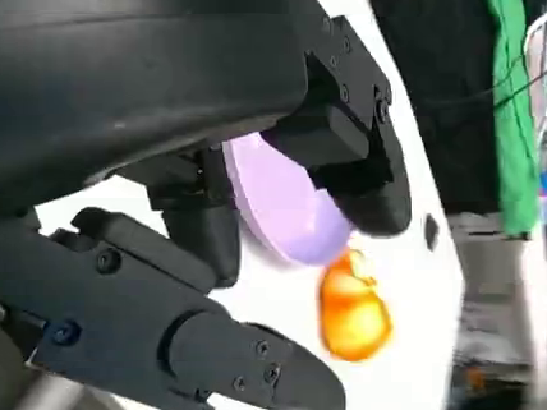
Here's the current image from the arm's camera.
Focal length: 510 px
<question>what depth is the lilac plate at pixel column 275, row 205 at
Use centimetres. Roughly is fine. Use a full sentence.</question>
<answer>The distance between the lens and the lilac plate at pixel column 275, row 205 is 39 cm.</answer>
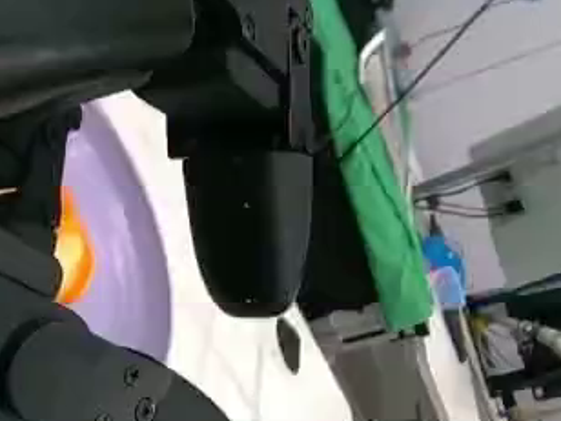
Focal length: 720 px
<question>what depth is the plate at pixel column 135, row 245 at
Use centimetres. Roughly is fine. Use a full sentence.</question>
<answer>The distance between the lens and the plate at pixel column 135, row 245 is 44 cm.</answer>
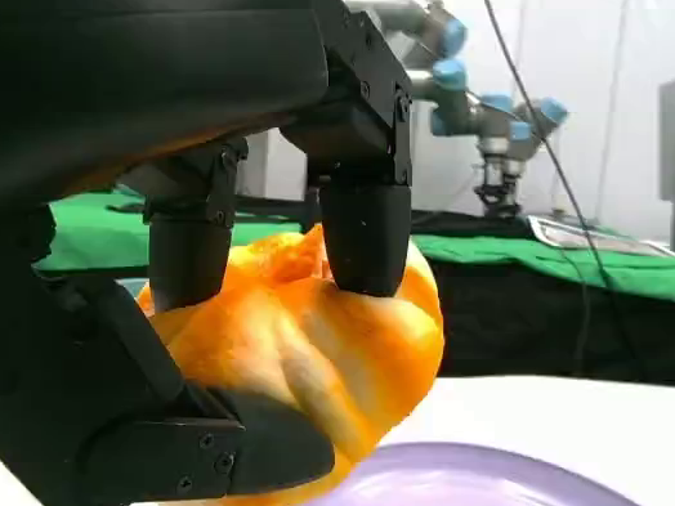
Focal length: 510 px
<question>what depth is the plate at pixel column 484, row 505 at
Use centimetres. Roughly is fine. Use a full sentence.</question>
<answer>The distance between the lens and the plate at pixel column 484, row 505 is 29 cm.</answer>
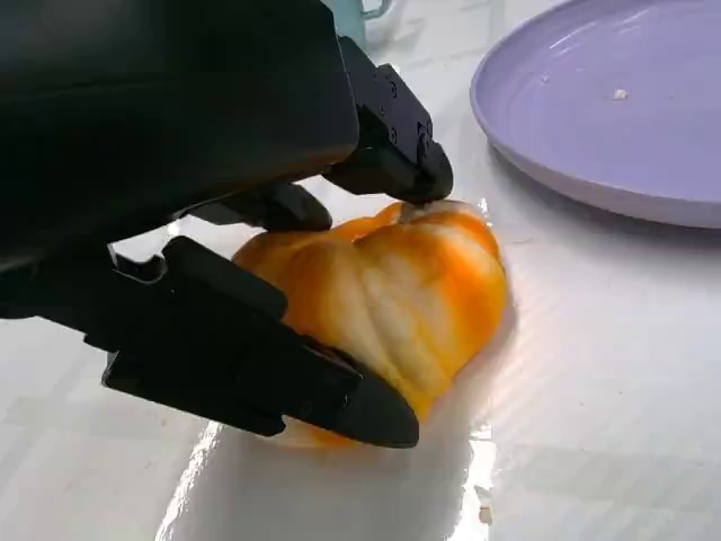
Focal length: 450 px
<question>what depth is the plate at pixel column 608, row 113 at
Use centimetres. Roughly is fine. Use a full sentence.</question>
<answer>The distance between the lens and the plate at pixel column 608, row 113 is 20 cm.</answer>
